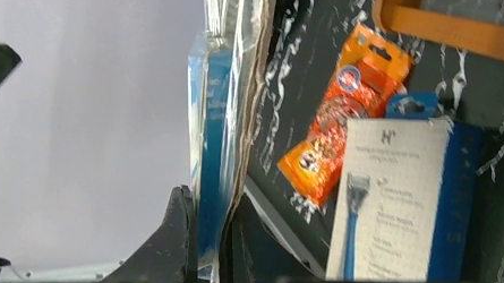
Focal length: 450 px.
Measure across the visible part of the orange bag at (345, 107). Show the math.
Real size ~ 17.8 cm
Edges: (295, 190), (387, 41)
Apparent size = sqrt((387 - 295)**2 + (190 - 41)**2) = 175 px
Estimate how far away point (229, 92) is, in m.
0.11
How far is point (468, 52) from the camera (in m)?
0.33
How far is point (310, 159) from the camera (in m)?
0.46
